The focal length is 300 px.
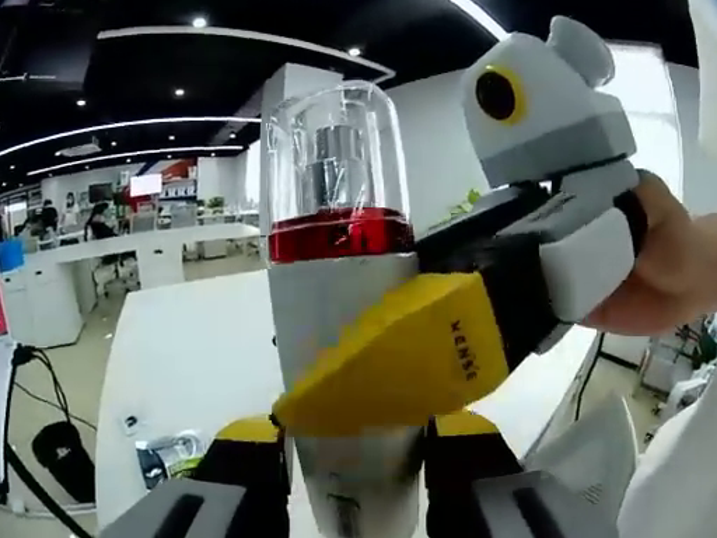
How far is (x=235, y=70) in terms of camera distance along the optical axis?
2.950m

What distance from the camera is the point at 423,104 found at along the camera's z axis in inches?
113.11

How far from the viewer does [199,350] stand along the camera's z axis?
0.578 metres

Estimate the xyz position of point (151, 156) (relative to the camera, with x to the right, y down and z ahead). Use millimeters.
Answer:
(-4555, -2541, 5049)

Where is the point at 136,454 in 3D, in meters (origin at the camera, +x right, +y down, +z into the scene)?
(-0.312, 0.260, 0.266)

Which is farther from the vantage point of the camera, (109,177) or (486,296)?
(109,177)

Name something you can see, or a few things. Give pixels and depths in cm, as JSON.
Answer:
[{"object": "white pump bottle", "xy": [339, 273], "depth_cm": 6.6}]

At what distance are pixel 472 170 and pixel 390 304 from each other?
2.910 meters

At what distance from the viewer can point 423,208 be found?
3100mm

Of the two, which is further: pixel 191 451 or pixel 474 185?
pixel 474 185

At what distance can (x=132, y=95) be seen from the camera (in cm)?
278.9

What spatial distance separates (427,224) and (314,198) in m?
3.143

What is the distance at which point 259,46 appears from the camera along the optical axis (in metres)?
2.470

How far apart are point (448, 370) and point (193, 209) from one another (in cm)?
554.1

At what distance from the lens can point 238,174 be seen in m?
5.968

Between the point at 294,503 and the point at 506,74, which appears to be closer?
the point at 506,74

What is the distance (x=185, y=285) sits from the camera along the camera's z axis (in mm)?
1022

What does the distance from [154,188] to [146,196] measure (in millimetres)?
284
